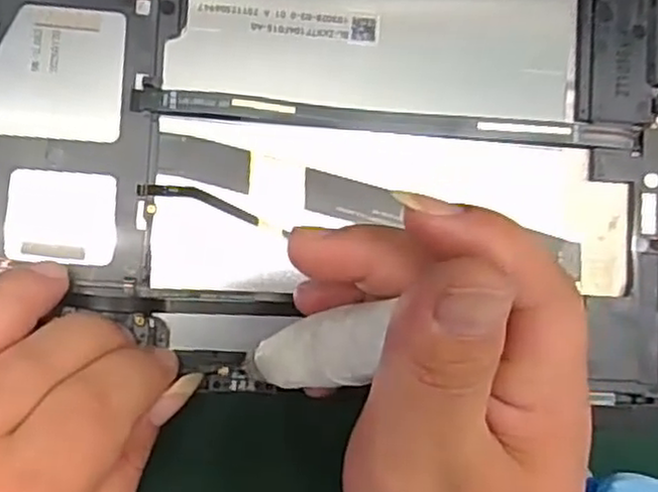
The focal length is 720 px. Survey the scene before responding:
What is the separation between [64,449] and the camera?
0.17 meters

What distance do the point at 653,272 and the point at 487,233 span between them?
0.12 m

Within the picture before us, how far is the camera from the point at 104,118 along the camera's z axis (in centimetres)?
21.8

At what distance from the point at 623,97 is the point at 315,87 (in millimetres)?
105

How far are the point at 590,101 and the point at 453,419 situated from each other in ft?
0.47

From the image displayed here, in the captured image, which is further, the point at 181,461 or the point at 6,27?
the point at 181,461

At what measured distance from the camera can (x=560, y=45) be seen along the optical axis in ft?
0.83

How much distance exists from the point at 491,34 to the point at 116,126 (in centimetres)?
12.7

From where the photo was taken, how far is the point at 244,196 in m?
0.23

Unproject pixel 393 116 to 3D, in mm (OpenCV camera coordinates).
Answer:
(20, -41, 235)

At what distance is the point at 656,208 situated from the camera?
0.26 meters

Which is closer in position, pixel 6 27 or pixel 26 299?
pixel 26 299

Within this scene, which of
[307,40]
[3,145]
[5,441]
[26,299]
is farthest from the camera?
[307,40]

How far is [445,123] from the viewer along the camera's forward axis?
24.0cm

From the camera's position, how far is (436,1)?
0.24 meters

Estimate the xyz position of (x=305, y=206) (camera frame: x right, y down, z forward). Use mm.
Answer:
(-8, -13, 231)

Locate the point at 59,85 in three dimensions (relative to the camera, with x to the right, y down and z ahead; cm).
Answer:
(-8.4, -5.0, 21.6)

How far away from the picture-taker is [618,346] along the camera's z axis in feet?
0.83

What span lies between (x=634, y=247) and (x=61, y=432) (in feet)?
0.63

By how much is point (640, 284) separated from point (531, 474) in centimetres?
11.8

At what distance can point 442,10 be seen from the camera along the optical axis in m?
0.24

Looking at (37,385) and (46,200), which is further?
(46,200)

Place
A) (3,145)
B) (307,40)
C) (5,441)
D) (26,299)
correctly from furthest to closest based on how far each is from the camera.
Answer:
(307,40) > (3,145) > (26,299) > (5,441)
